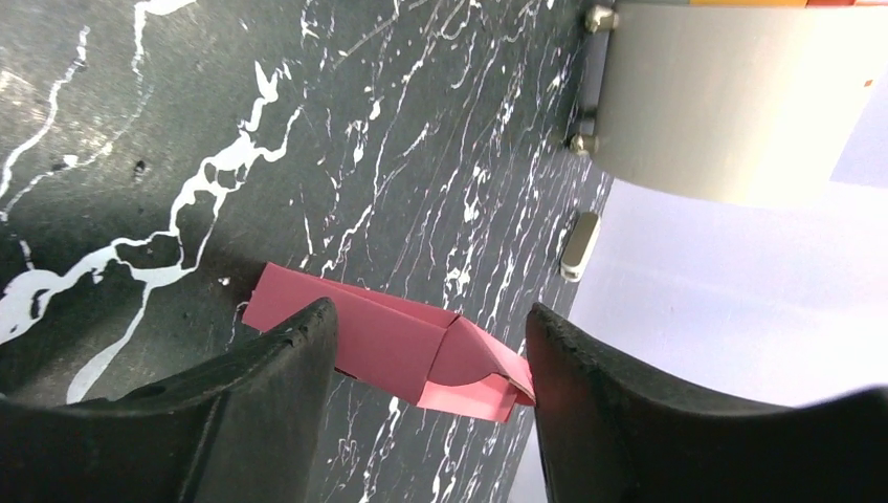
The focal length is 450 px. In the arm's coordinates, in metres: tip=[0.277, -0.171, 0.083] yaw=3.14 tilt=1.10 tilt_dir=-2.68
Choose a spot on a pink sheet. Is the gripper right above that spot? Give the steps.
Pink sheet: pixel (417, 351)
Spot straight below the gripper: (428, 309)
Offset right in the picture ≈ -0.012 m
Offset up in the picture ≈ -0.008 m
Picture right, in the arm's axes = (cos(yaw), sin(yaw)) = (cos(3.14), sin(3.14)) = (-1.000, 0.002)
Picture up, in the arm's axes = (-sin(yaw), cos(yaw)) = (-0.002, -1.000)
Move = offset right × picture right + offset up × picture up = -0.012 × (-1.000, 0.002) + (-0.008) × (-0.002, -1.000) = (0.012, 0.008) m
Target = tip + move = (0.277, -0.171) + (0.012, 0.008) = (0.289, -0.163) m
Distance to move = √(0.012² + 0.008²) = 0.014 m
Lined up (within 0.02 m)? 0.014 < 0.02, so yes
